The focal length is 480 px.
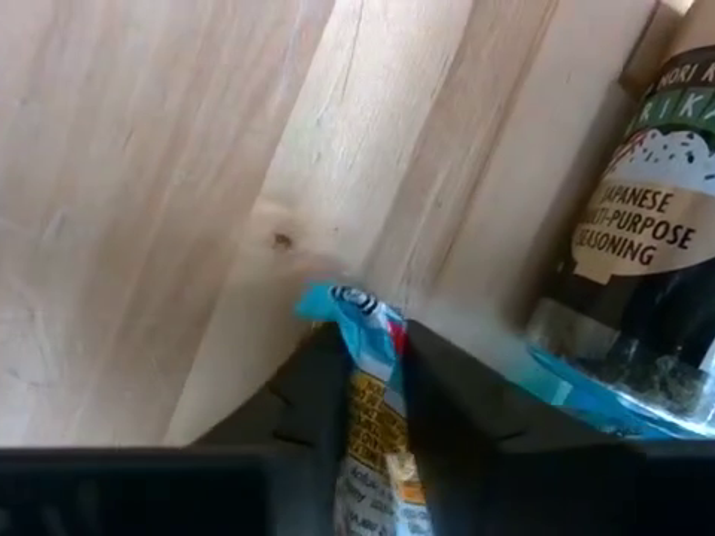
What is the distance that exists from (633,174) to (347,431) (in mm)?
98

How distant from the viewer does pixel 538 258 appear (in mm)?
149

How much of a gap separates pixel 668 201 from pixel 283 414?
4.11 inches

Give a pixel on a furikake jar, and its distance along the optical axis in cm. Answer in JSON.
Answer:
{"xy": [687, 224], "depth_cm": 11.4}

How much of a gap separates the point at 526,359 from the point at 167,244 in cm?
12.0

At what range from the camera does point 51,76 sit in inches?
3.01

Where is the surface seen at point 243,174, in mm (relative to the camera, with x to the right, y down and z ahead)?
(-23, -19, 97)

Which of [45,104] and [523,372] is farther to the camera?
[523,372]

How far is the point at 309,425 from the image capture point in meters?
0.064

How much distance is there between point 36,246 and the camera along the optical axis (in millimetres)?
83

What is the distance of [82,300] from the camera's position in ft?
0.295

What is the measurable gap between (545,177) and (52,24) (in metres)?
0.122

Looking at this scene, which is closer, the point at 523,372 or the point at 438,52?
the point at 438,52

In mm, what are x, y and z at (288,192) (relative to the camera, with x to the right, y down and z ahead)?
(-15, -16, 103)

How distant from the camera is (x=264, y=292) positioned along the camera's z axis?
108mm

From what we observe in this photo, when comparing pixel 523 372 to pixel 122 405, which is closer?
pixel 122 405

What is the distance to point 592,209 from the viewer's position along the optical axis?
0.137 m

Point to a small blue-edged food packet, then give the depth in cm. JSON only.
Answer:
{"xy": [359, 322], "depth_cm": 9.5}

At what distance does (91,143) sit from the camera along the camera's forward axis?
0.270 ft
